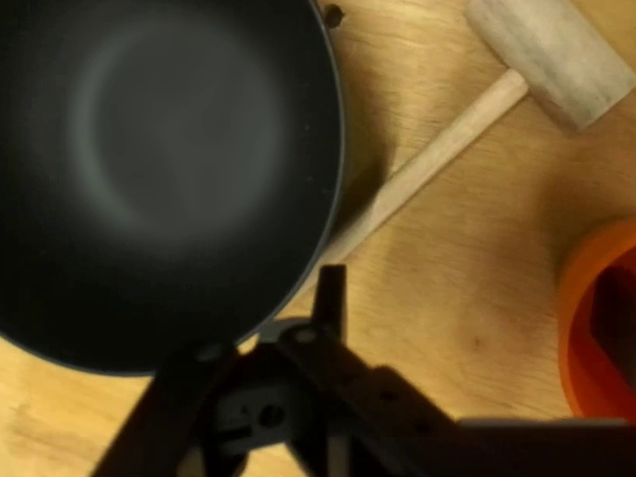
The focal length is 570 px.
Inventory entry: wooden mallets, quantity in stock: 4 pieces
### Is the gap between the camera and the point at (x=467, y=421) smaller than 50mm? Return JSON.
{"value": false}

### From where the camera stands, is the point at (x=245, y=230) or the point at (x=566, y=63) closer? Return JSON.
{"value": "point at (x=566, y=63)"}

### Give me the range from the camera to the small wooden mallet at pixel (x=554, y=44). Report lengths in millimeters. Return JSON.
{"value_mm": 195}

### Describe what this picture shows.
A wooden mallet lies partly under a round black pan or bowl on a wooden surface, with an orange container at the right and a dark gripper at the bottom.

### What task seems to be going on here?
A gripper seems to be handling or reaching for items on a table, though the exact task isn't clear.

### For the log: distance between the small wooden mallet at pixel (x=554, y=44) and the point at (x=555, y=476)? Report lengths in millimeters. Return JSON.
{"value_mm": 161}

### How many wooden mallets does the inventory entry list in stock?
The entry lists 4 pieces in stock.

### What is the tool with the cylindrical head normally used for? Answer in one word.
Hammering

